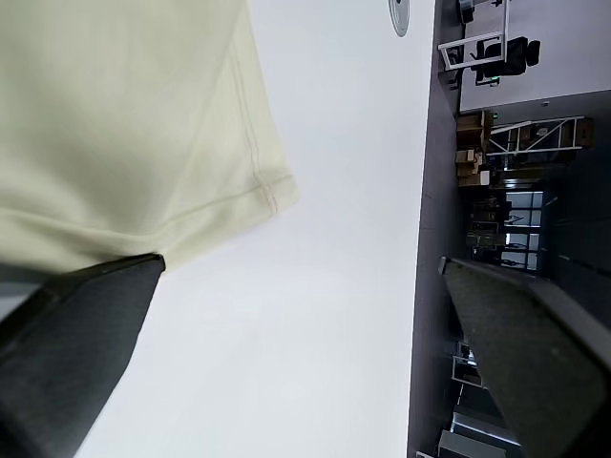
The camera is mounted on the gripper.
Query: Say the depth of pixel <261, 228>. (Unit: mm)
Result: 155
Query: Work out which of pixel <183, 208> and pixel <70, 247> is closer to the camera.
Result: pixel <70, 247>
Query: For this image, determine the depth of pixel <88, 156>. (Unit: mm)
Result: 87
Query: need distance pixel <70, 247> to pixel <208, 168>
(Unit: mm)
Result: 56
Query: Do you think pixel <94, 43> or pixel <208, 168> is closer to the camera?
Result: pixel <94, 43>
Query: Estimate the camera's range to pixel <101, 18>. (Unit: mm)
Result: 88
